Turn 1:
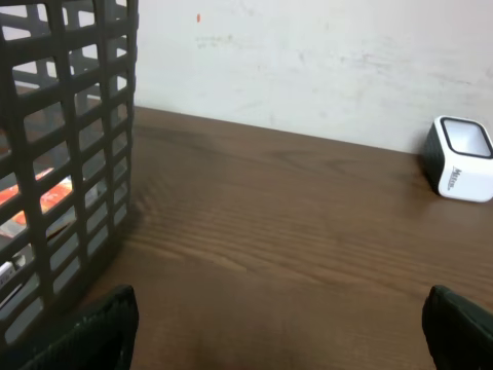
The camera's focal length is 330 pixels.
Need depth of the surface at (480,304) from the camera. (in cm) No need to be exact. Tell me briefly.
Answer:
I'd estimate 30 cm.
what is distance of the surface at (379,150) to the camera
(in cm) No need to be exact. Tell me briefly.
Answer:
58 cm from the camera.
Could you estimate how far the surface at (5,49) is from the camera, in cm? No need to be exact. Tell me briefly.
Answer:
I'd say 14 cm.
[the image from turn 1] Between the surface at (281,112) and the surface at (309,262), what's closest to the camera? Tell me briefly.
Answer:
The closer one is the surface at (309,262).
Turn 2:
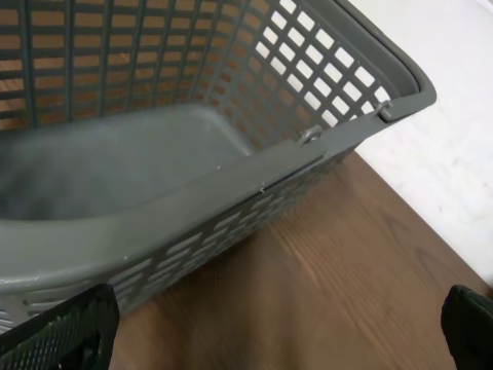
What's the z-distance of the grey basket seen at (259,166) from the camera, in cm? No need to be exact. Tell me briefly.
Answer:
Close to 15 cm.
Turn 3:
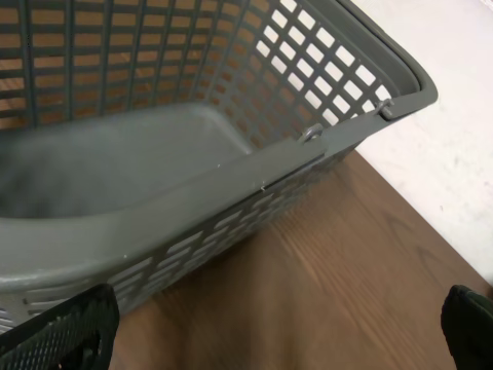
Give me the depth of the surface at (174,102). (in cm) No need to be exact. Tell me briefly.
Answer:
Estimated at 51 cm.
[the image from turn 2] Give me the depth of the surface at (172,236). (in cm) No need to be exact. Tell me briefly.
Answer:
That's 12 cm.
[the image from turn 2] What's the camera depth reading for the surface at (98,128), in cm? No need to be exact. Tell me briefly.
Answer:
Approximately 44 cm.
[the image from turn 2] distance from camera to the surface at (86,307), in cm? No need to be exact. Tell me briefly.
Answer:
Estimated at 9 cm.
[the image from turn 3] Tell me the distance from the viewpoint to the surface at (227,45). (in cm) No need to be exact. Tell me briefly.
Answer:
The camera is 47 cm from the surface at (227,45).
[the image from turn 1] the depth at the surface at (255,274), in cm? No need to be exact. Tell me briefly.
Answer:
Close to 31 cm.
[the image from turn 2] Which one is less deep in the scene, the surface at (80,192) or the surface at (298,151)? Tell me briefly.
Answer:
The nearer one is the surface at (298,151).
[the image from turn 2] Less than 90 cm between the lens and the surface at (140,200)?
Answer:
Yep
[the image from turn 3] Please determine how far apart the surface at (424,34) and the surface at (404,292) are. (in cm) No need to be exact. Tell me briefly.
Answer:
Estimated: 46 cm.
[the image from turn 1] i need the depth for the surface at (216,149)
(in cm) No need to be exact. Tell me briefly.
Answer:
Approximately 52 cm.
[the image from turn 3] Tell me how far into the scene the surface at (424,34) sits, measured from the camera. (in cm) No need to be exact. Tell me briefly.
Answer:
Estimated at 58 cm.
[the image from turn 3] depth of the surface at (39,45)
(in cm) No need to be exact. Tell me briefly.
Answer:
It's roughly 33 cm from the lens.
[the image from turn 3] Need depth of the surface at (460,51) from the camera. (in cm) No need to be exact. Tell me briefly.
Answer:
Depth: 55 cm.
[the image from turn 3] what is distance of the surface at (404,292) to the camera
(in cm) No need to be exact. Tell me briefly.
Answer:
Roughly 52 cm from the viewpoint.
